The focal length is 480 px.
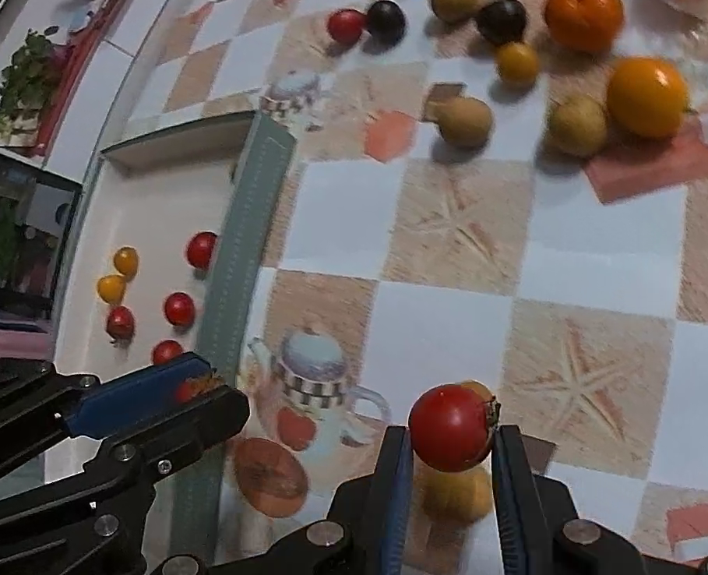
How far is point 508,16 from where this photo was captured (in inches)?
7.95

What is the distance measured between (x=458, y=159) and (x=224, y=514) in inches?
9.19

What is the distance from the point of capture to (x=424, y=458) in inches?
4.53

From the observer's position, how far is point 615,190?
0.573ft

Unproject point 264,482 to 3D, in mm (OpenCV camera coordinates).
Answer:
(-52, 103, 241)

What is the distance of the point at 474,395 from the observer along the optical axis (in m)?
0.12

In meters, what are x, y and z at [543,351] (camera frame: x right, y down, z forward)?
(0.074, 0.025, 0.178)

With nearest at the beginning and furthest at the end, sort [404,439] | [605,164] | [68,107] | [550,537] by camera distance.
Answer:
[550,537]
[404,439]
[605,164]
[68,107]

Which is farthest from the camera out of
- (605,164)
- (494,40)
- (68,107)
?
(68,107)

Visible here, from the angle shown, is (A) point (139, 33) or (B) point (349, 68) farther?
(A) point (139, 33)

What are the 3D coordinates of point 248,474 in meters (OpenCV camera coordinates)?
(-0.062, 0.101, 0.248)

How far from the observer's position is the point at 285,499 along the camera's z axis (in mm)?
232

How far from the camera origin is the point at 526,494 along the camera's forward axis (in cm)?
8.3

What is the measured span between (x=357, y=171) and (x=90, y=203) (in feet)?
0.86

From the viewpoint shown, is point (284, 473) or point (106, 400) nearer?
point (106, 400)

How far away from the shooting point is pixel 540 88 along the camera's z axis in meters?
0.20

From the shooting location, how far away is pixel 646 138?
0.17 m

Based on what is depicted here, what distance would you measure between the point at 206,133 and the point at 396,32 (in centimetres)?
13.8

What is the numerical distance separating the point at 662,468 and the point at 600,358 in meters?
0.05

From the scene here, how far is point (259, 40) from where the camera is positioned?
33.9 centimetres

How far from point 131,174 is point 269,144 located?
201 millimetres

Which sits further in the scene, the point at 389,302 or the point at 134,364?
the point at 134,364

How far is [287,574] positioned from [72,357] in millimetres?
381
